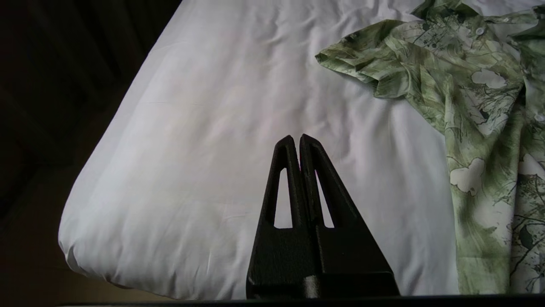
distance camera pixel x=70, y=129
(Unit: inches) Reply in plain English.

Pixel x=70, y=129 has a depth from the camera of 48.6in.

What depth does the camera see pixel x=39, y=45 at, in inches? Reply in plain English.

The range from the camera to pixel x=39, y=45 is 39.7in.

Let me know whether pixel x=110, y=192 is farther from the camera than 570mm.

no

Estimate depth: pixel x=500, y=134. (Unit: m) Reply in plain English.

From where the picture was taken, pixel x=500, y=134 is about 0.352m away.

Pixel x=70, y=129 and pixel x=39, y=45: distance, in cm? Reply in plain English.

Measured point to point, pixel x=70, y=129 and pixel x=39, y=45 are 36.6cm apart.

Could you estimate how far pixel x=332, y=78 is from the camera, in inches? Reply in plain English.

The depth of pixel x=332, y=78 is 18.3in.

